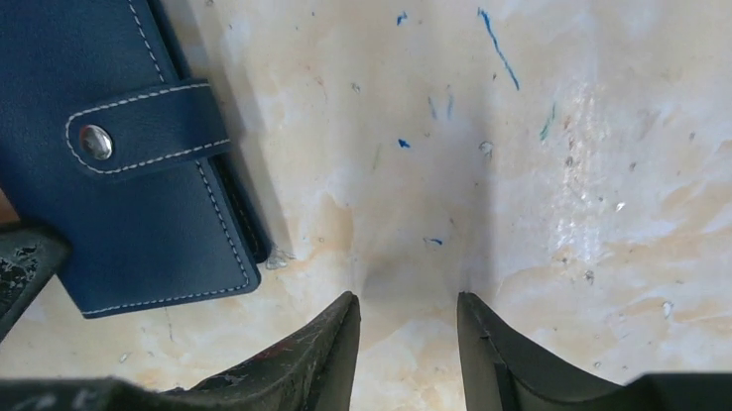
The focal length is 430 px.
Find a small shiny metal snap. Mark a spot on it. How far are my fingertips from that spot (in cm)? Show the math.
Where the fingertips would meet: at (409, 299), depth ~ 14.9 cm
Small shiny metal snap: at (94, 139), depth ~ 12.3 cm
Forward = object depth - fingertip depth = 12.3 - 14.9 = -2.6 cm
Right of the fingertips ~ -9.1 cm
Down from the fingertips ~ -5.0 cm
Distance = sqrt(forward**2 + right**2 + down**2) = sqrt((-2.6)**2 + (-9.1)**2 + (-5.0)**2) = 10.7 cm
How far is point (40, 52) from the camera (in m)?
0.119
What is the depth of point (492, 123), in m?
0.130
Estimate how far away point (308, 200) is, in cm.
14.5
